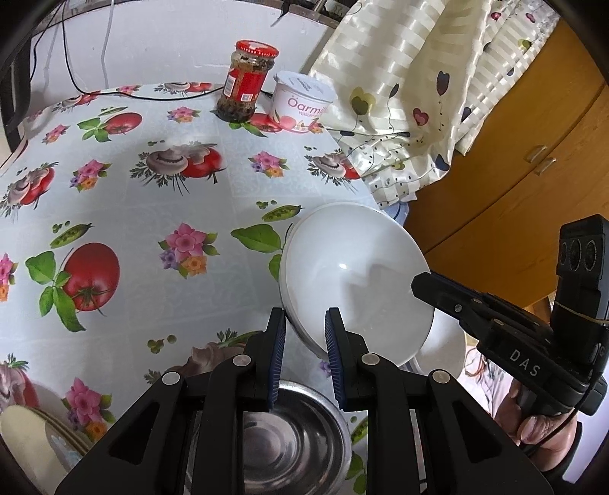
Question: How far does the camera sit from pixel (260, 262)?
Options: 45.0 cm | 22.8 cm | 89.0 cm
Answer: 22.8 cm

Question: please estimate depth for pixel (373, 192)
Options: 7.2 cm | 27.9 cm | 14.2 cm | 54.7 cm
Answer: 54.7 cm

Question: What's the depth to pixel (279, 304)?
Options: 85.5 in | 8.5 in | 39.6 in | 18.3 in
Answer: 8.5 in

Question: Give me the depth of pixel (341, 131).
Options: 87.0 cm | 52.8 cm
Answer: 52.8 cm

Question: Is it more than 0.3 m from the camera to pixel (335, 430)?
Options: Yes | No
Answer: No

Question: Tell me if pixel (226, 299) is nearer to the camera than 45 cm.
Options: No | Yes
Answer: Yes

